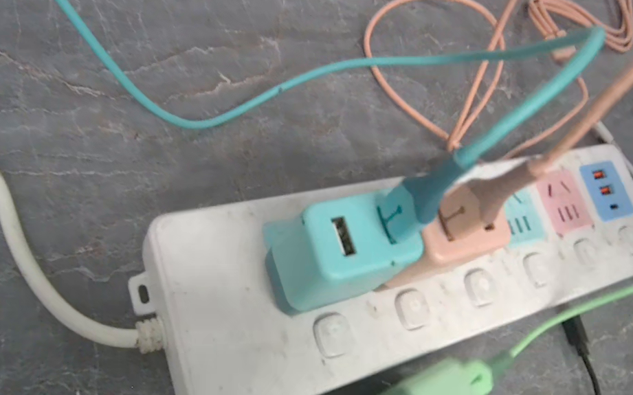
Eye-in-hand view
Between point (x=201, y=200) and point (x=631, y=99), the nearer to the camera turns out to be point (x=201, y=200).
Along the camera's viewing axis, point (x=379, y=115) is 28.5 centimetres out.
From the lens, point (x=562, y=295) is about 24.7 centimetres away.
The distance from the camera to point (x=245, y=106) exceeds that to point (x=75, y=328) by 7.9 centimetres.
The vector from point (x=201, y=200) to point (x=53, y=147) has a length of 6.6 centimetres.
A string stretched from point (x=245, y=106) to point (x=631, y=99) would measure 34.4 centimetres.
